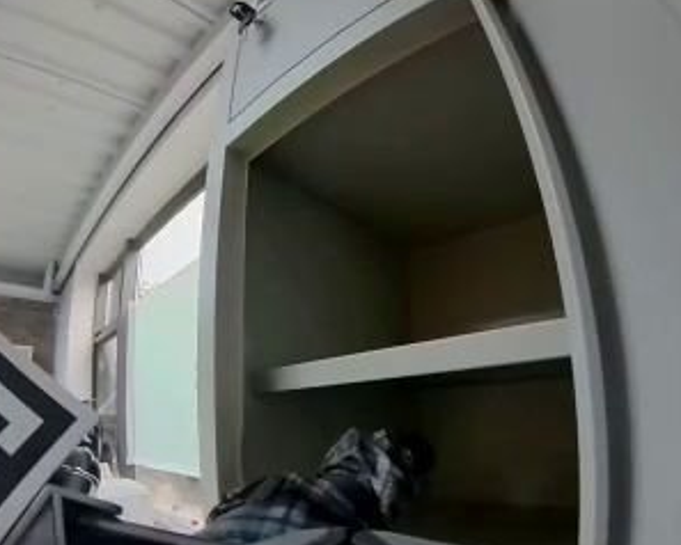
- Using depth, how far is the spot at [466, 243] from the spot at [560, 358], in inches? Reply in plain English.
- As the crow flies, the spot at [466, 243] to the spot at [560, 358] is 17.2 in.
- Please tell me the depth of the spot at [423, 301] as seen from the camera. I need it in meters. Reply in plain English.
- Seen from the camera, the spot at [423, 301] lies at a depth of 0.600 m.
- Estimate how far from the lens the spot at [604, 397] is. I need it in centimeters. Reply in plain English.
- The distance from the camera to the spot at [604, 397] is 10.1 cm.
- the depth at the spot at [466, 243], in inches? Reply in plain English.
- Along the camera's viewing axis, the spot at [466, 243] is 22.7 in out.
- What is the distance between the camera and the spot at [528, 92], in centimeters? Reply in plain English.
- The camera is separated from the spot at [528, 92] by 14.9 cm.
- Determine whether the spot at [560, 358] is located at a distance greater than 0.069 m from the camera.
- Yes
